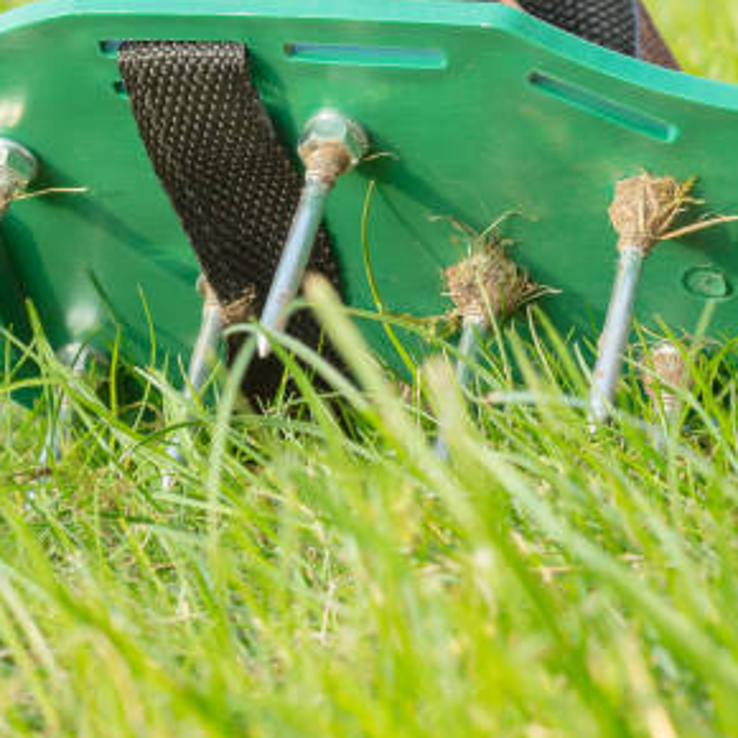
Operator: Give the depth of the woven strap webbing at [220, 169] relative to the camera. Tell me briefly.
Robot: The woven strap webbing at [220, 169] appears at a camera distance of 421 mm.
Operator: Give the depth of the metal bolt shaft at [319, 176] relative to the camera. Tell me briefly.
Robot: The metal bolt shaft at [319, 176] appears at a camera distance of 410 mm.
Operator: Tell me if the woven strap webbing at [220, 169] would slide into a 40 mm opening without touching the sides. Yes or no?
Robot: yes
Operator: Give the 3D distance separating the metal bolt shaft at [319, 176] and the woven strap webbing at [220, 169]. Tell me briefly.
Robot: Straight-line distance, the metal bolt shaft at [319, 176] to the woven strap webbing at [220, 169]: 22 mm.
